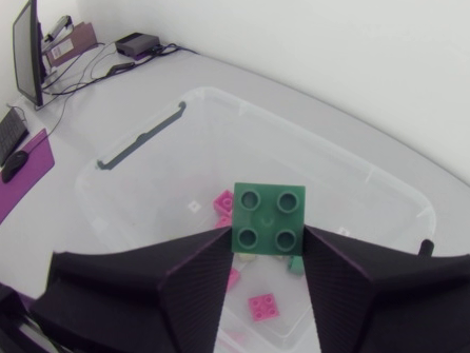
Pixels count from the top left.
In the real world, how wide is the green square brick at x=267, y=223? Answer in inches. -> about 1.2 in
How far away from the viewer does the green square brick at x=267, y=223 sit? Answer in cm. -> about 9.9 cm
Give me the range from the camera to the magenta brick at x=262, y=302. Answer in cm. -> about 25.4 cm
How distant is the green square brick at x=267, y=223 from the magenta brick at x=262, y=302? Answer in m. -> about 0.207 m
